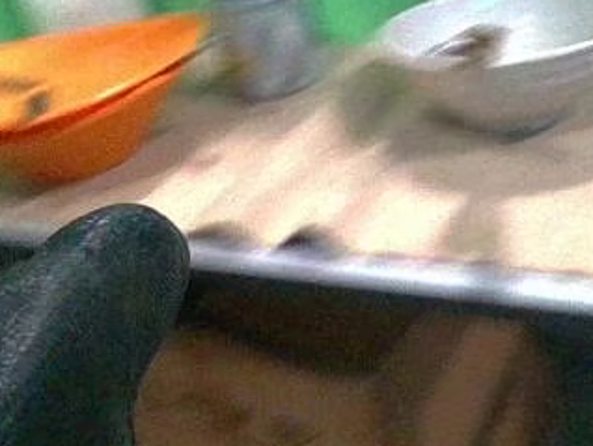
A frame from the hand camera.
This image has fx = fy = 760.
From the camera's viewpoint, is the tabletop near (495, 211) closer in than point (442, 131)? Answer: yes
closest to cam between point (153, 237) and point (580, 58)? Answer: point (153, 237)
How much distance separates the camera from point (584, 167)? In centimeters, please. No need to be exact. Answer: 40 centimetres
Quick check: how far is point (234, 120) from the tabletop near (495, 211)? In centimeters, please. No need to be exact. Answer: 25 centimetres
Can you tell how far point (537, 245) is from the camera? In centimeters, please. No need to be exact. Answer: 34 centimetres
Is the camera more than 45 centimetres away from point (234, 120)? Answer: yes
